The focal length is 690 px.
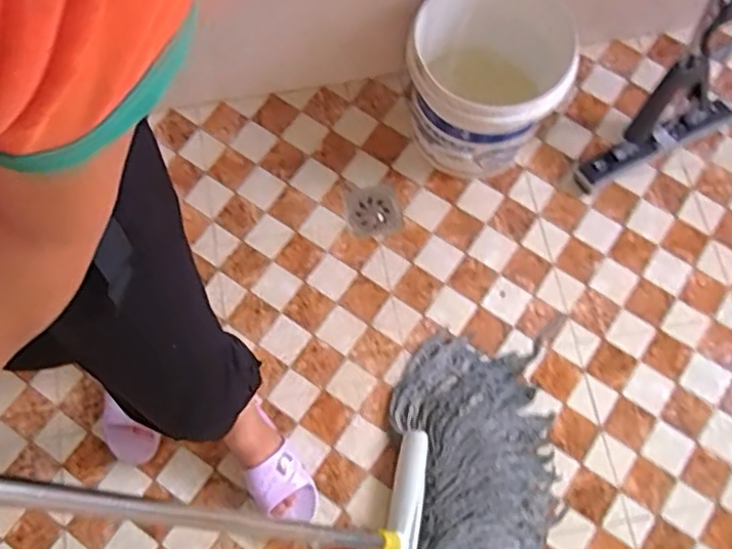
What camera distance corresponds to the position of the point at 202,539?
3.545ft

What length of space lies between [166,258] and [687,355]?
0.96 meters

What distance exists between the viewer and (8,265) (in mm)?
335

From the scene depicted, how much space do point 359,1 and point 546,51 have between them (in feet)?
1.16

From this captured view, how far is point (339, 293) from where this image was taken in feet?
4.02

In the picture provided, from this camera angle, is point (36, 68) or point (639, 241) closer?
point (36, 68)

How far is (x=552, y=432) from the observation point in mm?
1150

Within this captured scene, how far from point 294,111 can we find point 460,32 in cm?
34.3

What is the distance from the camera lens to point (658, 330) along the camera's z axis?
1218 mm

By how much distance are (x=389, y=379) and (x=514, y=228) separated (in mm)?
367

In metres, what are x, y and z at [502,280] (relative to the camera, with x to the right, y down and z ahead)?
(0.244, 0.012, 1.237)

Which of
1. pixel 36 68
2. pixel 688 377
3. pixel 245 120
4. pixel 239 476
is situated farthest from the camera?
pixel 245 120

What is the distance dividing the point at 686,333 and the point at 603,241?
0.706 ft

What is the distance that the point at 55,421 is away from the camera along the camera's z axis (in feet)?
3.71

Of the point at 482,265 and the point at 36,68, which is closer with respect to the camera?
the point at 36,68

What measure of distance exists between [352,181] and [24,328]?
954 millimetres

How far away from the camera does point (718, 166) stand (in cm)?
131.8

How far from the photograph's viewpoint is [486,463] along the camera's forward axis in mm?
1093

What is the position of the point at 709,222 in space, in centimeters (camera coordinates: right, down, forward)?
(63.3, -9.4, 129.1)

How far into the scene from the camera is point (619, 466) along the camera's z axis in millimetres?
1128

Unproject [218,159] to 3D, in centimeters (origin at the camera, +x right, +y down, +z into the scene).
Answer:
(-27.7, -21.5, 128.7)

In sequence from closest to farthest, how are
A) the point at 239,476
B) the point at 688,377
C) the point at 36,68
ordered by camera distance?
1. the point at 36,68
2. the point at 239,476
3. the point at 688,377

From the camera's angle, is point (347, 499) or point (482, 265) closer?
point (347, 499)
